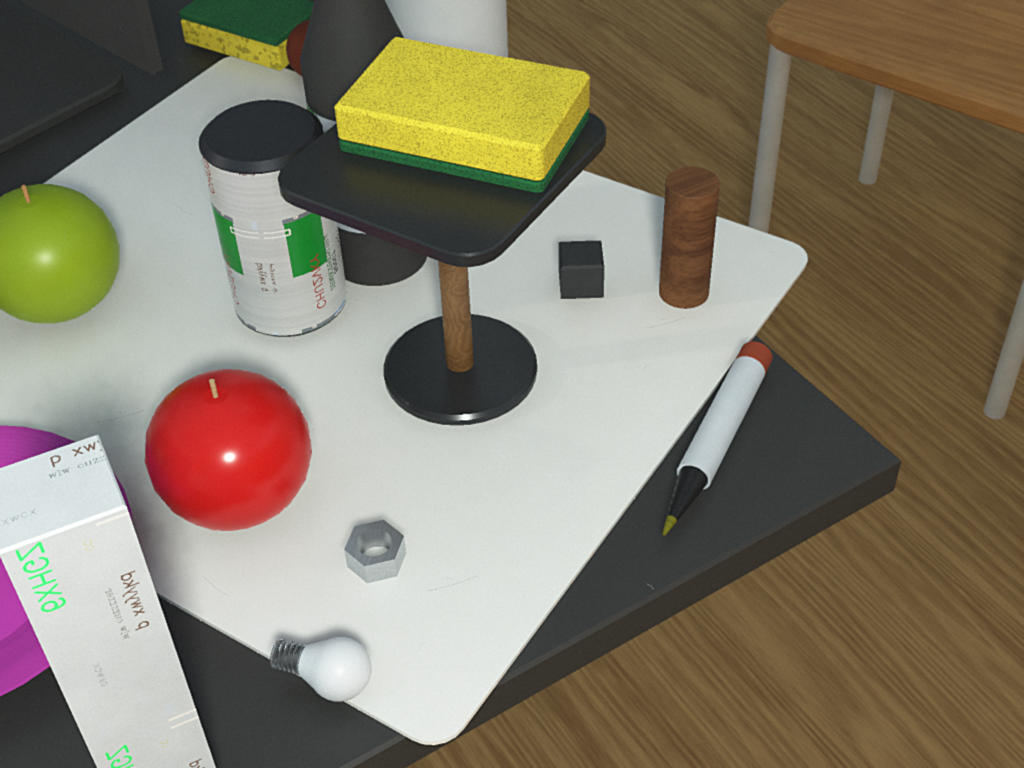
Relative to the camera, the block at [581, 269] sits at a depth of 78.9 centimetres.
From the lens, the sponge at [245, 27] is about 98.9 centimetres away.
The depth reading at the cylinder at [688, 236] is 76.0 centimetres.
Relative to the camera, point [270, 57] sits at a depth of 98.8 centimetres.
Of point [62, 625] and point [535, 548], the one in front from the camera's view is point [62, 625].
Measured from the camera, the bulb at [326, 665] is 59.7 centimetres away.
